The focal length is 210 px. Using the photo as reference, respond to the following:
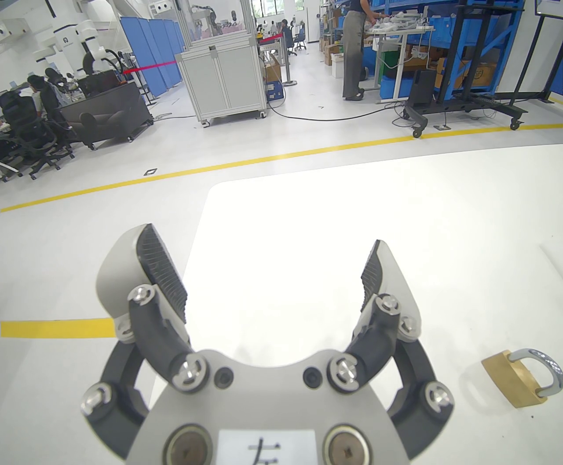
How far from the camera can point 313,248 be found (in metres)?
0.311

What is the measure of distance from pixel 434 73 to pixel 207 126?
2725 millimetres

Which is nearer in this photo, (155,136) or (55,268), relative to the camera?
(55,268)

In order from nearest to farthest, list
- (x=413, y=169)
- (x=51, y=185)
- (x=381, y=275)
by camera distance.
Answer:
(x=381, y=275) < (x=413, y=169) < (x=51, y=185)

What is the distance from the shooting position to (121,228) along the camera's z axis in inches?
64.50

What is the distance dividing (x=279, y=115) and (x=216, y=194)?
294.1 centimetres

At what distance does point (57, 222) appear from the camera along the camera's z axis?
187.6 centimetres

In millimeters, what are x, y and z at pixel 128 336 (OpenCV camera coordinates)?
(-56, 40, 78)

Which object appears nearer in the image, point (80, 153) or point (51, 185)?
point (51, 185)

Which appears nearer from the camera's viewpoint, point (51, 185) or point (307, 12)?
point (51, 185)

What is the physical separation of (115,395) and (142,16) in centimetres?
732.0

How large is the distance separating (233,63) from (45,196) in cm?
280.6

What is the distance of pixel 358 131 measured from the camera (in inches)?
87.01

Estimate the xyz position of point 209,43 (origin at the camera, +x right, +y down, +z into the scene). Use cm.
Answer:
(-77.1, -226.8, 240.3)

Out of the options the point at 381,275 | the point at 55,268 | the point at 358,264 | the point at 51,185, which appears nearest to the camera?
the point at 381,275

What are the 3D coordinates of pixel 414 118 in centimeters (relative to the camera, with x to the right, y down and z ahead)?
(131.2, -106.6, 188.8)

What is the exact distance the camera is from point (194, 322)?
0.861 ft

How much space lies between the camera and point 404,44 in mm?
2168

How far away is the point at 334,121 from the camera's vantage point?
251.4cm

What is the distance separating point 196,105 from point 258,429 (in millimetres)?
3475

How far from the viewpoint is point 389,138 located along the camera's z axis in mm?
2000

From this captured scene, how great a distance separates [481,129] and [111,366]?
2830 millimetres

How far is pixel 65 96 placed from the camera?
9.336 feet
